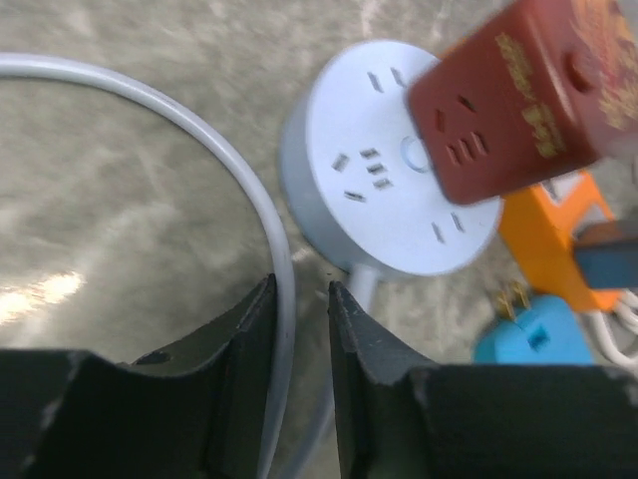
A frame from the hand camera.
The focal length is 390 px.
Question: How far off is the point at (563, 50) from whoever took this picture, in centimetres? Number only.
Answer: 11.3

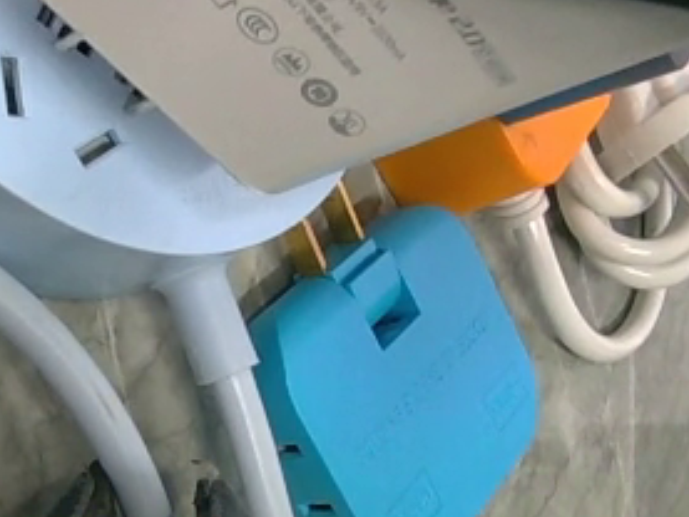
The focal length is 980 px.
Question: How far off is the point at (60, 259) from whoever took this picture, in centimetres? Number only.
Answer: 12.9

